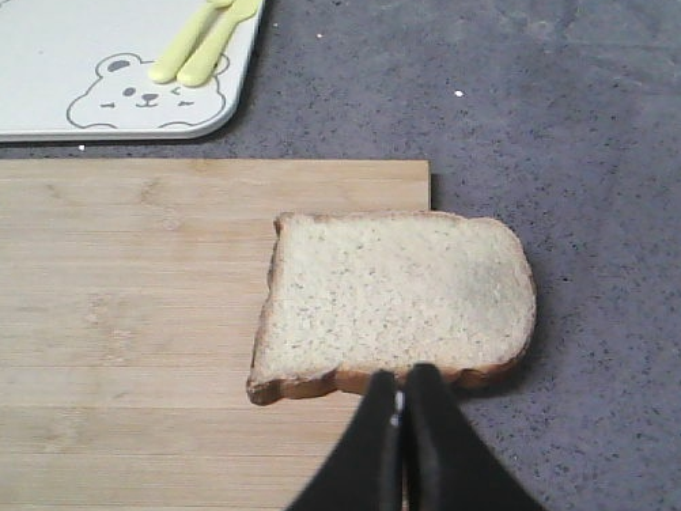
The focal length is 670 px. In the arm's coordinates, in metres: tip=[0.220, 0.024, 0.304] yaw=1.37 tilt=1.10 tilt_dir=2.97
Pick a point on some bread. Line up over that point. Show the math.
Bread: pixel (392, 301)
Going straight down, the gripper lands: below the image
Offset right in the image ≈ -0.019 m
Offset up in the image ≈ 0.148 m
Image right, in the arm's axes = (cos(yaw), sin(yaw)) = (cos(1.37), sin(1.37)) = (0.199, 0.980)
Image up, in the arm's axes = (-sin(yaw), cos(yaw)) = (-0.980, 0.199)
Move = offset right × image right + offset up × image up = -0.019 × (0.199, 0.980) + 0.148 × (-0.980, 0.199) = (-0.149, 0.011) m
Target = tip + move = (0.220, 0.024) + (-0.149, 0.011) = (0.071, 0.035) m
Distance to move = √((-0.149)² + 0.011²) = 0.149 m
Lined up before the move (within 0.02 m)? 0.149 ≥ 0.02, so no
